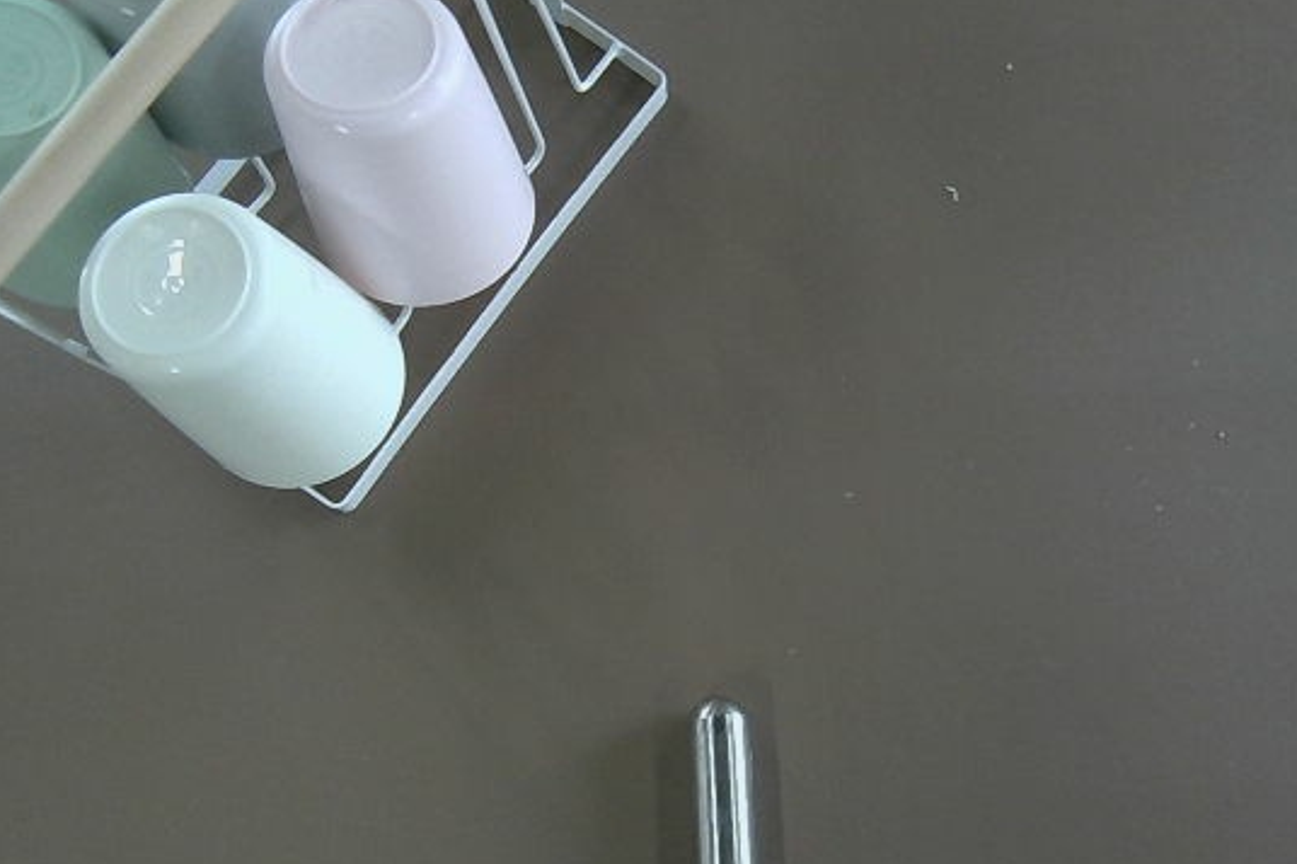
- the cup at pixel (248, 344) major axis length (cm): 10.1
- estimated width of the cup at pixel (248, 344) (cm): 6.3
